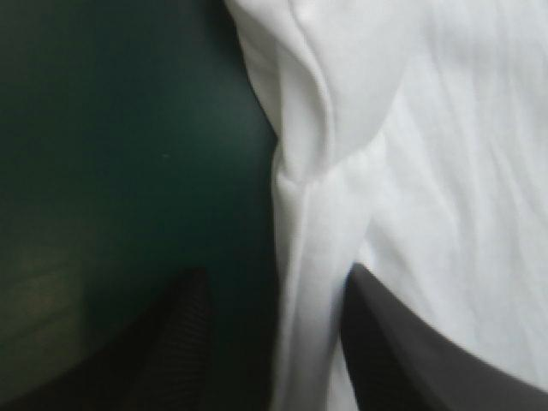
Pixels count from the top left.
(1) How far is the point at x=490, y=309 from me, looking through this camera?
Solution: About 13.4 centimeters.
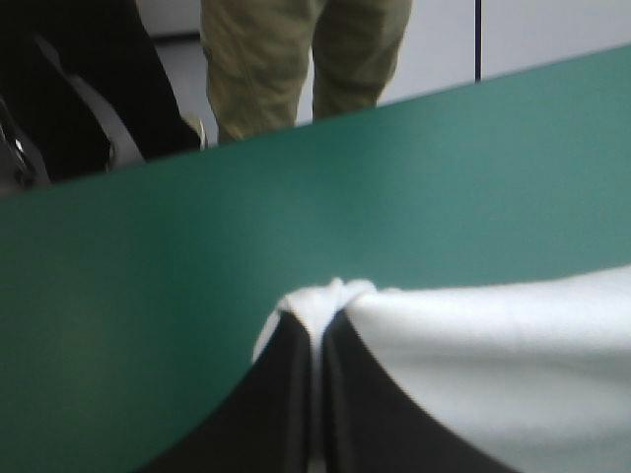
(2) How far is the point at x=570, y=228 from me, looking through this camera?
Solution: About 48.1 centimeters.
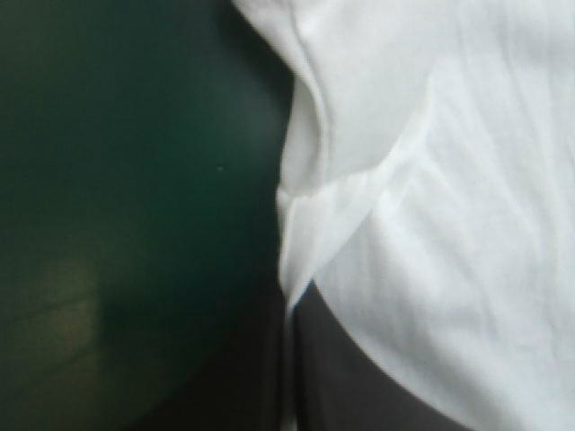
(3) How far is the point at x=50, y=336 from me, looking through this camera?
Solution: About 12.1 centimeters.
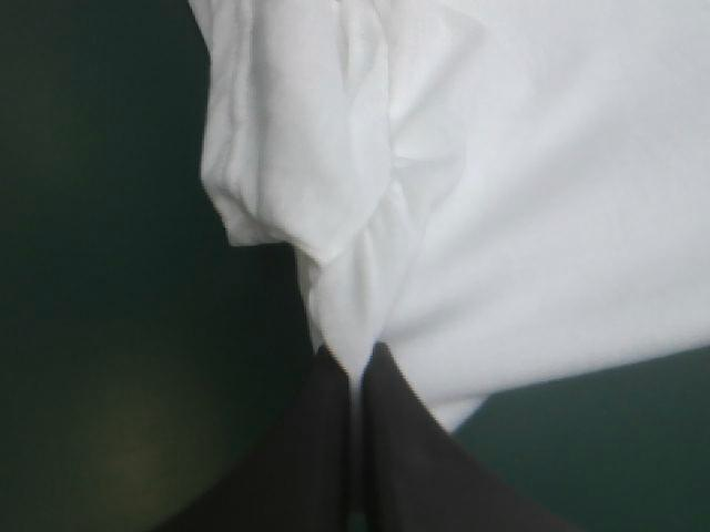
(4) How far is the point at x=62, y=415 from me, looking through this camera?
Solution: About 22.4 centimeters.
